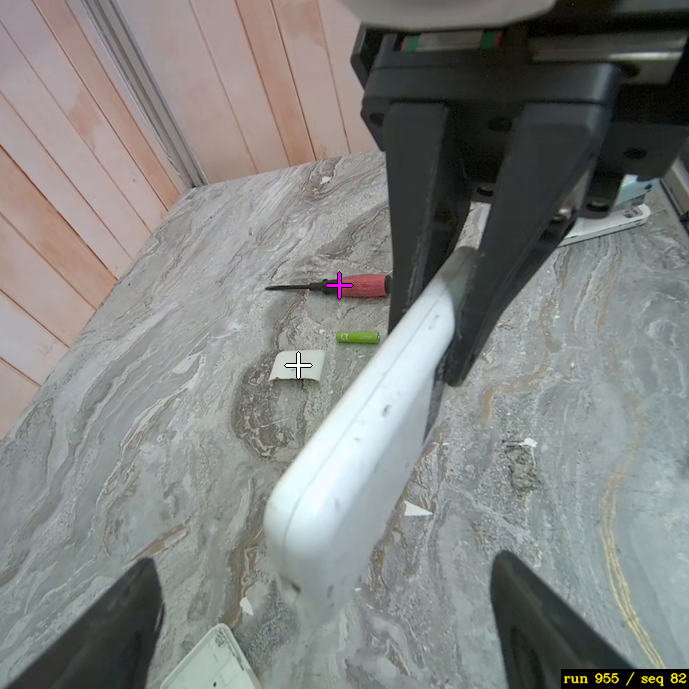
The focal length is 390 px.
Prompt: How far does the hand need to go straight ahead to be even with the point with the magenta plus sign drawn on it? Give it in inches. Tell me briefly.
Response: Something like 13.8 inches.

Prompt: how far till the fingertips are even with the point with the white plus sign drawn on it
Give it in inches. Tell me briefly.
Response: That'd be 10.6 inches.

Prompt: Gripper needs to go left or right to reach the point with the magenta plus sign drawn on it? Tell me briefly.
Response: It's right for the point with the magenta plus sign drawn on it.

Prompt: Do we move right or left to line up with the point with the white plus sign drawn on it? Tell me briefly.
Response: Left.

